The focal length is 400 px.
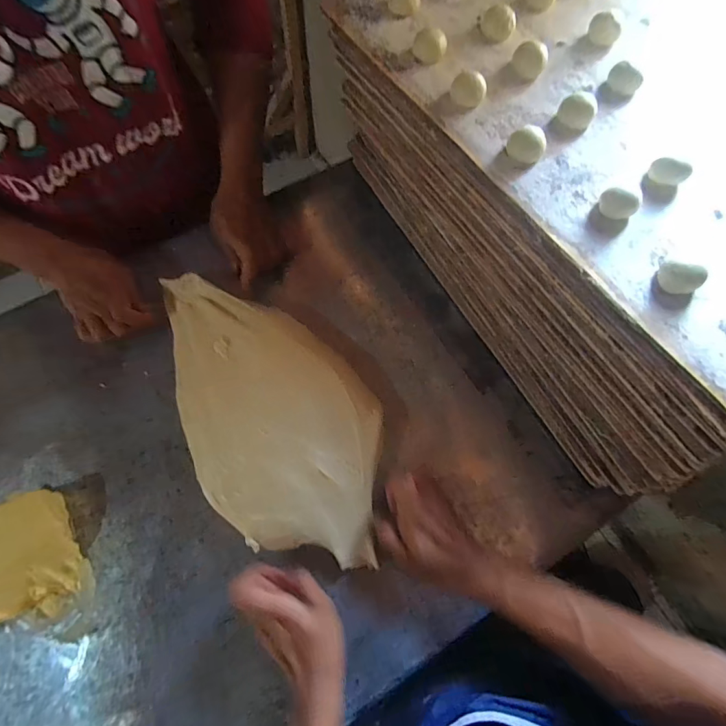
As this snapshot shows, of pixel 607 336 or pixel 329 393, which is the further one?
pixel 329 393

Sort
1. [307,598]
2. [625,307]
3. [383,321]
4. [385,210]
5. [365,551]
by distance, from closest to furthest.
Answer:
[625,307]
[307,598]
[365,551]
[383,321]
[385,210]

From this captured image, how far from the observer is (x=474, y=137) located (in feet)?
1.332

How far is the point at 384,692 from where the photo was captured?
0.413 metres

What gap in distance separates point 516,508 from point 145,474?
17.53 inches

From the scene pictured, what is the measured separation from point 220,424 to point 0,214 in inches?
15.24

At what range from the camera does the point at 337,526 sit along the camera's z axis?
442 millimetres

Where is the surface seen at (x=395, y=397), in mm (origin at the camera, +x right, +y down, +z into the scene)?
(43, 45, 525)

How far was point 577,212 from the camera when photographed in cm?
37.6

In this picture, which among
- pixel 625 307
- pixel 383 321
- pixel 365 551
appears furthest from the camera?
pixel 383 321

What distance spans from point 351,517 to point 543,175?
15.93 inches

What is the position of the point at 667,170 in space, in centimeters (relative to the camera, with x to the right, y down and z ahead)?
(28.5, -18.0, 37.7)

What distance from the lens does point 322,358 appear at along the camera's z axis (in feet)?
1.622

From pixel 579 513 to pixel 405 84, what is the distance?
52.7cm

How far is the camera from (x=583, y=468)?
485mm

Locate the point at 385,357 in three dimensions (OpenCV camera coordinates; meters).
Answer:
(0.030, -0.007, 0.539)

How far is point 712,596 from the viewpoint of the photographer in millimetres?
1096

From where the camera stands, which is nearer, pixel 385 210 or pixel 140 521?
pixel 140 521

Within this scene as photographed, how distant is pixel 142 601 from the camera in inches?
17.18

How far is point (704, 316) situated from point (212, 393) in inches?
19.05

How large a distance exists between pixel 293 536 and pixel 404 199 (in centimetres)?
46.4

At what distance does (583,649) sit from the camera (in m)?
0.341
